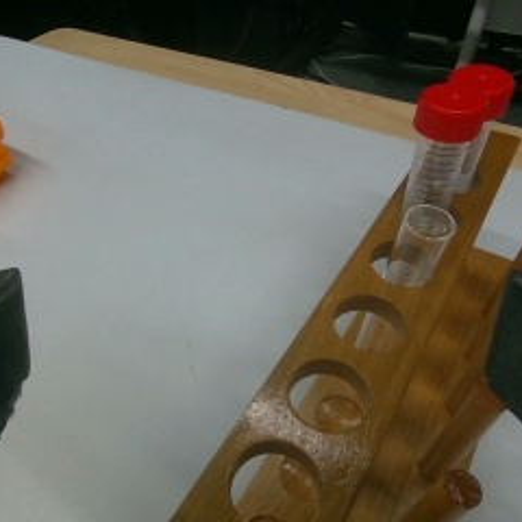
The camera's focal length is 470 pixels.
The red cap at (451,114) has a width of 20 mm.
